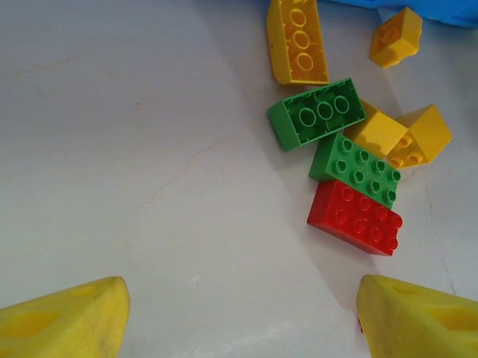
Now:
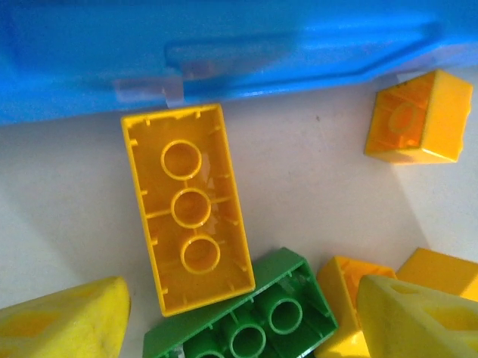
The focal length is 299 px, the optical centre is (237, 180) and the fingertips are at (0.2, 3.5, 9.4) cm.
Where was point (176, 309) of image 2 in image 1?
[296, 80]
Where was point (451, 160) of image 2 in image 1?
[414, 50]
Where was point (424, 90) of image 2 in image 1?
[400, 19]
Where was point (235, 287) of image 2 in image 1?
[320, 80]
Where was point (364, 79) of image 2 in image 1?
[374, 6]
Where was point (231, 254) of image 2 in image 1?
[318, 66]
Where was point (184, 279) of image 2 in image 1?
[298, 70]
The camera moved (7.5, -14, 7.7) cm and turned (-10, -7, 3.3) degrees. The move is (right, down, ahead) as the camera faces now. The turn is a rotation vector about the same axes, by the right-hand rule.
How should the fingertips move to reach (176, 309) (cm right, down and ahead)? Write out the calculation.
Match in image 1: (296, 80)
Lens distortion: small
With the camera's turn undone = (296, 80) rotated by (10, 7, -3.3) degrees = (333, 8)
Shift in y = 8 - 309 = -301 px
Pixels from centre = 8 - 180 = -172 px
Depth = (focal length · move down - pixels from centre · move ahead) / shift = (299 · (-14) - (-172) · 7.7) / (-301) = (-4186 - (-1324.4)) / (-301) = -2861.6 / (-301) = 9.5 cm
Right of the camera = (x - centre x) · depth / focal length = (176 - 237) · 9.5 / 299 = -1.9 cm
Down from the camera = (y - centre y) · depth / focal length = (309 - 180) · 9.5 / 299 = 4.1 cm
From the fingertips = (right, down, depth) - fingertips = (-1.9, 4.1, 9.5) - (0.2, 3.5, 9.4) = (-2.1, 0.6, 0.1) cm
Would closing now pinch that exact spot? maybe
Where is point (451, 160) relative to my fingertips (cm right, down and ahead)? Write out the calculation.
Match in image 1: (414, 50)
Lens distortion: small
With the camera's turn undone = (414, 50) rotated by (10, 7, -3.3) degrees = (480, -48)
Shift in y = -48 - 160 = -208 px
Pixels from centre = -48 - 180 = -228 px
Depth = (focal length · move down - pixels from centre · move ahead) / shift = (299 · (-14) - (-228) · 7.7) / (-208) = (-4186 - (-1755.6)) / (-208) = -2430.4 / (-208) = 11.7 cm
Right of the camera = (x - centre x) · depth / focal length = (451 - 237) · 11.7 / 299 = 8.4 cm
Down from the camera = (y - centre y) · depth / focal length = (160 - 180) · 11.7 / 299 = -0.8 cm
From the fingertips = (right, down, depth) - fingertips = (8.4, -0.8, 11.7) - (0.2, 3.5, 9.4) = (8.2, -4.3, 2.3) cm
Would closing now pinch that exact spot? no
